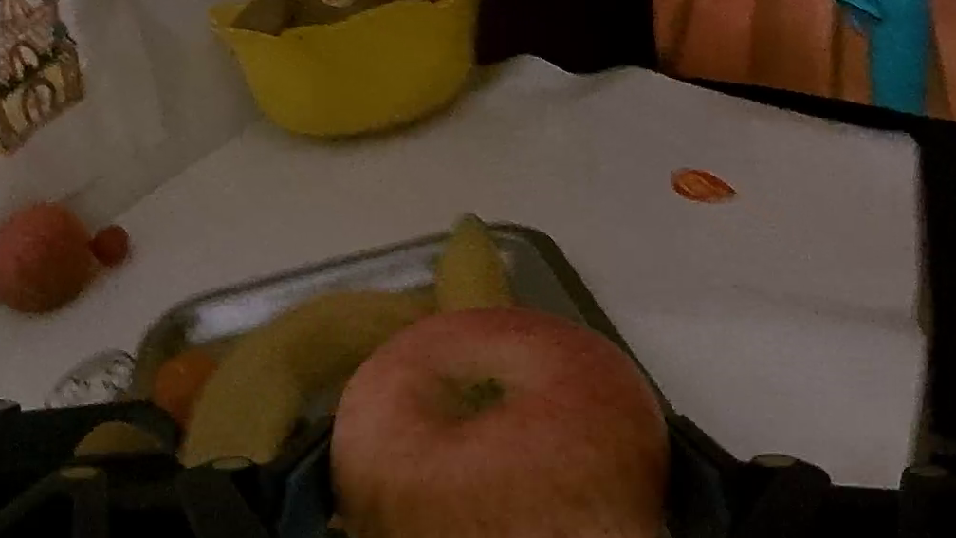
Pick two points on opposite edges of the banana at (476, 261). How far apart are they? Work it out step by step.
True size ~ 2.6 cm
Opposite edges: (437, 265), (502, 259)
Apparent size = sqrt((502 - 437)**2 + (265 - 259)**2) = 65 px
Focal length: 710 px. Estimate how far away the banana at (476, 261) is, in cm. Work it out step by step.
Depth = focal length * true size / apparent size = 710 * 2.6 / 65 = 28.4 cm
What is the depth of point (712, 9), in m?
0.693
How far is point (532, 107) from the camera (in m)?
0.507
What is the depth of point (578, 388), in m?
0.116
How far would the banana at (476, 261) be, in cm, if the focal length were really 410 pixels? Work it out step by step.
Depth = focal length * true size / apparent size = 410 * 2.6 / 65 = 16.4 cm
